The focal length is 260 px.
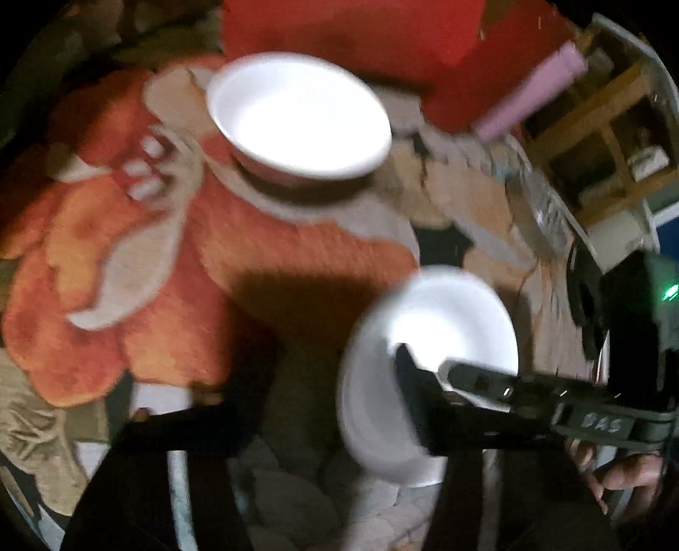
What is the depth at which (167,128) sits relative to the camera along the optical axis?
13.4 cm

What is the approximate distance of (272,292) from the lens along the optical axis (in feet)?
0.46

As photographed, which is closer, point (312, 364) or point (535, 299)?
point (312, 364)

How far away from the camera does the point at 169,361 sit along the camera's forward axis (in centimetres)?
10.9

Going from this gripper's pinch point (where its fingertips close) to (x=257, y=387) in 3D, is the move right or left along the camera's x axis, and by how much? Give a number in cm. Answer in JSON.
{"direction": "left", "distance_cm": 4.2}

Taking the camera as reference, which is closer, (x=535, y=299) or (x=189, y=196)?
(x=189, y=196)

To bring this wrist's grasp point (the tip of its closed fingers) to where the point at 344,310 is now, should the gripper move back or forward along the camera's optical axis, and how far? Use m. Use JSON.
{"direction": "forward", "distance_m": 0.022}

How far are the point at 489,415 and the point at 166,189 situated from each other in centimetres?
19.0

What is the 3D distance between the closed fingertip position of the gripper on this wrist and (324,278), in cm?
4.4

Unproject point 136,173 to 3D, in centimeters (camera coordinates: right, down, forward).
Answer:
(-13.1, -7.0, 12.0)

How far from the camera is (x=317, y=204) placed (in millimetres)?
164

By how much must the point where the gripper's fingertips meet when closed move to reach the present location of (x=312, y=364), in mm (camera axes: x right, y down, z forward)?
(-14, 10, 7)

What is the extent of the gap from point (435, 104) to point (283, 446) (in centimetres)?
34.1

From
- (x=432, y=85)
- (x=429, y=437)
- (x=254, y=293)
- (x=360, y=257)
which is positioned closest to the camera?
(x=429, y=437)

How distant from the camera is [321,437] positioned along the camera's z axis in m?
0.13

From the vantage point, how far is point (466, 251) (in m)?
0.21

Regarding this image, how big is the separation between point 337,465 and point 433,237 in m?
0.18

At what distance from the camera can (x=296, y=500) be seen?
11.1cm

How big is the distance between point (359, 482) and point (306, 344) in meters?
0.10

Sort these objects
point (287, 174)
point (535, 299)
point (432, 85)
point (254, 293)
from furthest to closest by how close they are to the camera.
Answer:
point (535, 299)
point (432, 85)
point (254, 293)
point (287, 174)

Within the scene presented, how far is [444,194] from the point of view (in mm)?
219

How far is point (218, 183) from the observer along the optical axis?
141mm

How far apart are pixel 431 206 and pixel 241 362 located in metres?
0.19

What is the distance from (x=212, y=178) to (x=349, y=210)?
0.09m

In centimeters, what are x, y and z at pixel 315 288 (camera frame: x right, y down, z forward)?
(-1.3, 0.3, 14.9)

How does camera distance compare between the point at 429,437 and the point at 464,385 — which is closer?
the point at 429,437

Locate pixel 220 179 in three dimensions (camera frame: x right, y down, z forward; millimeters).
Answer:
(-74, -64, 142)
